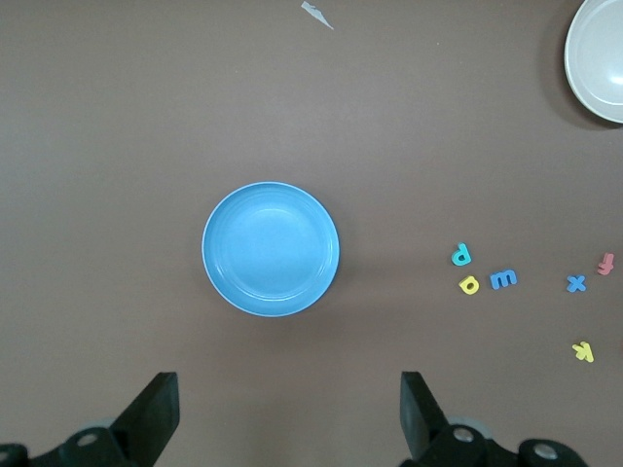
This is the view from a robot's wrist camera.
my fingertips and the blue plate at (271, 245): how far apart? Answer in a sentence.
The gap from the gripper tips to the blue plate at (271, 245) is around 0.403 m.

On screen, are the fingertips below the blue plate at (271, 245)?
Yes.

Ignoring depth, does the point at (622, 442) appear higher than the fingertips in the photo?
No.

